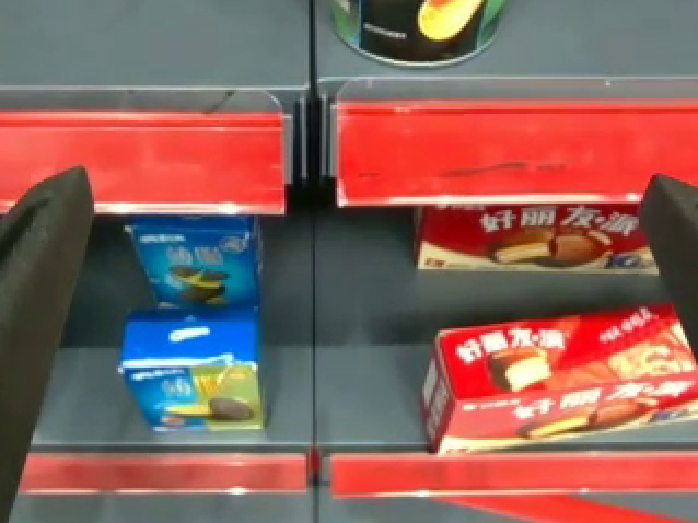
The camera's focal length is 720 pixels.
Depth ordering question: the surface at 482,90 in front of the surface at 283,500 relative to the camera?
yep
Depth ordering question: the surface at 657,152 in front of the surface at 517,427 relative to the camera?
yep
the depth at the surface at 429,462?
21.6 inches
